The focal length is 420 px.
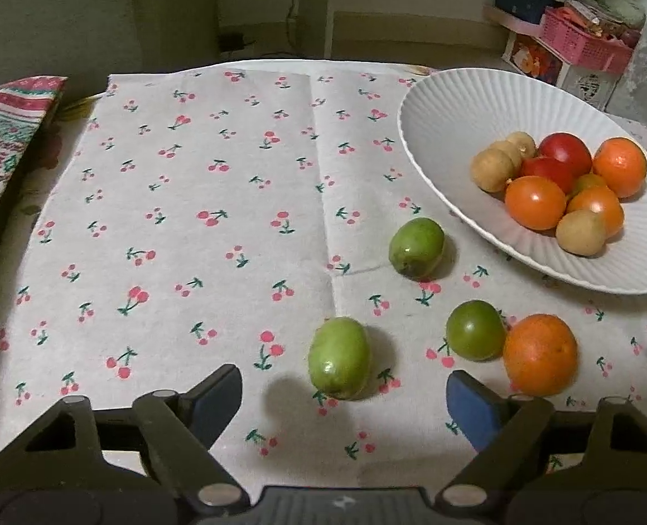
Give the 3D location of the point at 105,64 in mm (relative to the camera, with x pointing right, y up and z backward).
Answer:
(-192, 175, -299)

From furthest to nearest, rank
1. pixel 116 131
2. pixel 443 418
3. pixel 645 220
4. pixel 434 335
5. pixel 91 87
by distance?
pixel 91 87 → pixel 116 131 → pixel 645 220 → pixel 434 335 → pixel 443 418

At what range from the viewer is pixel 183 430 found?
0.082m

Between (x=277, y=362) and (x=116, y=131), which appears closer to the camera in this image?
(x=277, y=362)

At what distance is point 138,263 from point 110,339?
46mm

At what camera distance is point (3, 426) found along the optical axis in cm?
14.7

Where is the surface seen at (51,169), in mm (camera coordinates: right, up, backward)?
(-203, 71, -257)

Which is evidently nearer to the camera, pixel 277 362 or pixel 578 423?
pixel 578 423

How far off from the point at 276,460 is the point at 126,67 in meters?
0.335

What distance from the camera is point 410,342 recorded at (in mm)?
190

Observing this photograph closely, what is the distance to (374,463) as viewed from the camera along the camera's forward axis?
155mm

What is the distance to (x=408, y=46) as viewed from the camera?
46.09 inches

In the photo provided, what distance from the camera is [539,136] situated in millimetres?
276

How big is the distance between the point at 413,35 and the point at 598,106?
64.1 cm

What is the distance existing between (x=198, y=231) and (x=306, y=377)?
104 mm

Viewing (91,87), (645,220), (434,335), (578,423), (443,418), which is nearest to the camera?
(578,423)

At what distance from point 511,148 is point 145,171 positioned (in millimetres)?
235

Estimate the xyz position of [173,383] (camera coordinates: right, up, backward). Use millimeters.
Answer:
(-67, -53, -172)

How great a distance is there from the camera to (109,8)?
0.857 feet

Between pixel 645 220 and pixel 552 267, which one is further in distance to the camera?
pixel 645 220

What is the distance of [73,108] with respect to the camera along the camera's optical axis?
0.302 metres

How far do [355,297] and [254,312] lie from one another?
50 mm

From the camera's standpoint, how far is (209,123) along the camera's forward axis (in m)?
0.289
